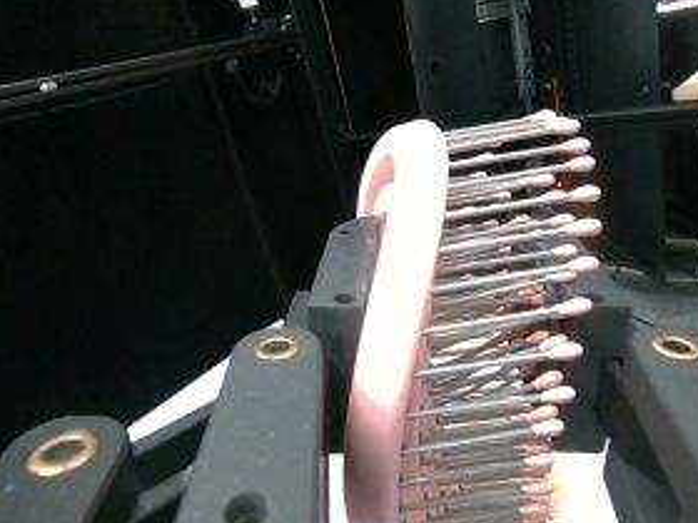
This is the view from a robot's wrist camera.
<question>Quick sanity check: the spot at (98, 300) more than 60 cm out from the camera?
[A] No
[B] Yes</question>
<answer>B</answer>
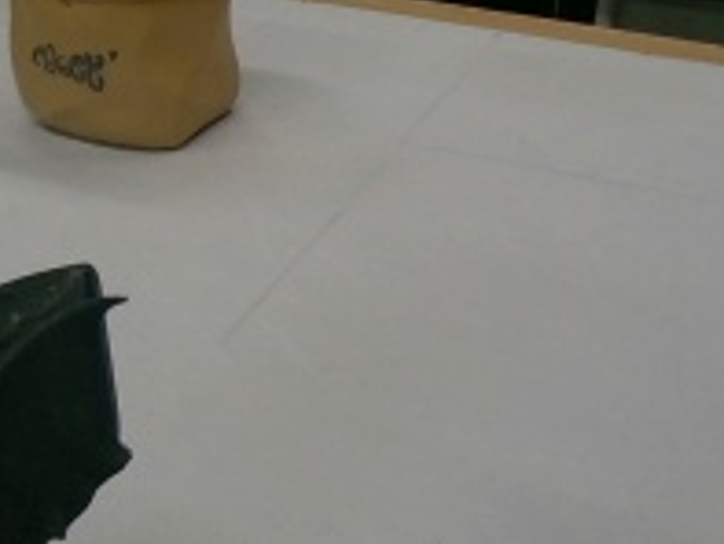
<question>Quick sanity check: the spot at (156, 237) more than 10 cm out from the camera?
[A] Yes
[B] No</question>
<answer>A</answer>
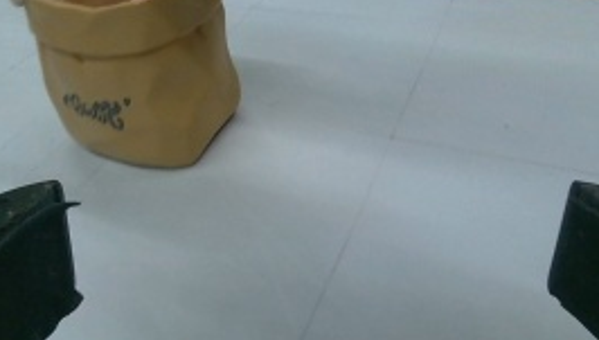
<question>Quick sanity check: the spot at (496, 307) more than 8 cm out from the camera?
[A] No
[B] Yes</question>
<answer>B</answer>
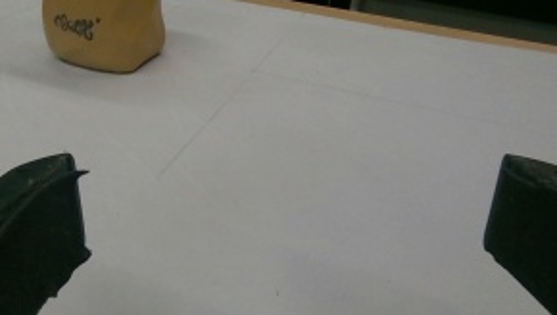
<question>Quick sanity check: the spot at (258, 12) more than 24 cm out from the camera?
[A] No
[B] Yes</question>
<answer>B</answer>
